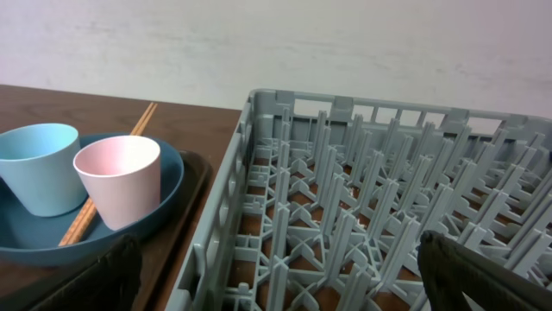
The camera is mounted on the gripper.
- camera frame: the location of the light blue cup at x=39, y=146 relative to the pink cup at x=117, y=163, as left/right, up/down, forward/back distances? Use cm. Use signs: + is left and down and forward.
= (+8.7, -1.9, +0.0)
- Determine whether the gripper lies to the right or left of the brown serving tray at x=18, y=275 in image coordinates.
= right
- Spatially speaking, is the large round blue plate at x=31, y=233 on the right-hand side of the gripper?
= No.
- On the screen, which way vertically is the brown serving tray at x=18, y=275 from the pink cup at x=117, y=163? Up or down?
= down
- can you tell me if the pink cup at x=117, y=163 is down or up from the large round blue plate at x=31, y=233 in the picture?
= up
